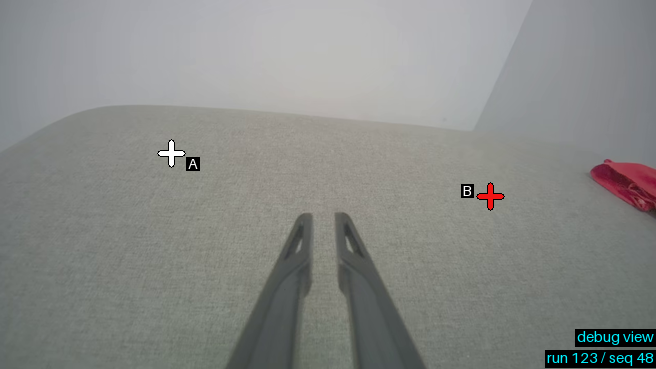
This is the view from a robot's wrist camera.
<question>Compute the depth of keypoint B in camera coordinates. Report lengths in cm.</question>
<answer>29.1</answer>
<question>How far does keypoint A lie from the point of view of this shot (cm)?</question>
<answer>30.0</answer>
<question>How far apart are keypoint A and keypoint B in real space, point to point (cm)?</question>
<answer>38.2</answer>
